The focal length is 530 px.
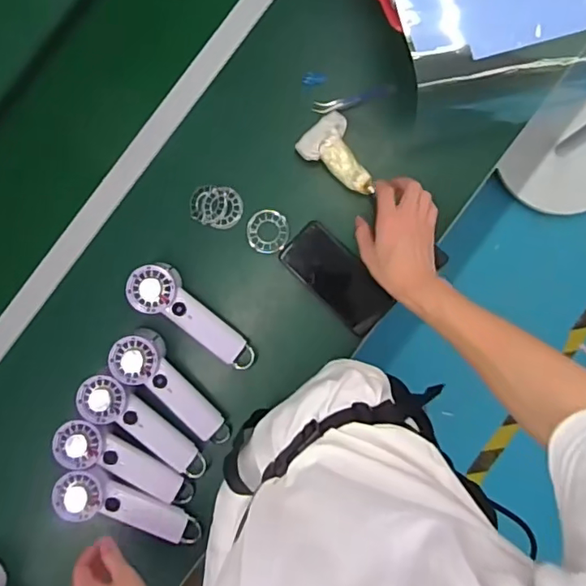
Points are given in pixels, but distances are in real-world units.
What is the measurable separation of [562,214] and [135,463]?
125.1cm

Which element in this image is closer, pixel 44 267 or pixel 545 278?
pixel 44 267

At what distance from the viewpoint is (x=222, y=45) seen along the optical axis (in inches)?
28.59

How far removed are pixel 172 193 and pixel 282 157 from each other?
0.165 meters

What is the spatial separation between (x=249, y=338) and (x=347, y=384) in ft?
0.757

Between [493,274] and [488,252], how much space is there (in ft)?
0.196

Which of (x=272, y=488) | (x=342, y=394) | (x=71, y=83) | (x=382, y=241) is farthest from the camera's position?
(x=71, y=83)

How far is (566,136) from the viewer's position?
1.397 metres

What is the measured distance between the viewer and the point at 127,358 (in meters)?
0.700

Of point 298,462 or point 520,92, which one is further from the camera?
point 520,92

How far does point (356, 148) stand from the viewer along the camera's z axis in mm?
756

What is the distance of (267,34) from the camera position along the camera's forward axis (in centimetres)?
72.6

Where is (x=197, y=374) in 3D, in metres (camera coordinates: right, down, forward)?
(-0.135, 0.111, 0.756)

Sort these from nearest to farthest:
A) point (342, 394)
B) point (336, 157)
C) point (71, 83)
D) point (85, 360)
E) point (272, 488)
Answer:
1. point (272, 488)
2. point (342, 394)
3. point (336, 157)
4. point (85, 360)
5. point (71, 83)

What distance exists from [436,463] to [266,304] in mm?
351

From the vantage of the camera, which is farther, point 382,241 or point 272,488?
point 382,241

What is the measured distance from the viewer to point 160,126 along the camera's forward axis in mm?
739

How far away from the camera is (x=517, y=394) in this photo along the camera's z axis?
0.484 m

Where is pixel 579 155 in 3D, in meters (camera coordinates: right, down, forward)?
(0.754, -0.368, 1.404)

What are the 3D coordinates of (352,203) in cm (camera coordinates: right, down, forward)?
(8.2, -12.7, 73.1)

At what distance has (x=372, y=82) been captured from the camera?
729 millimetres

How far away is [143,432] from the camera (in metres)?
0.727

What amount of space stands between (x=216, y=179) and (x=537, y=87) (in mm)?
438
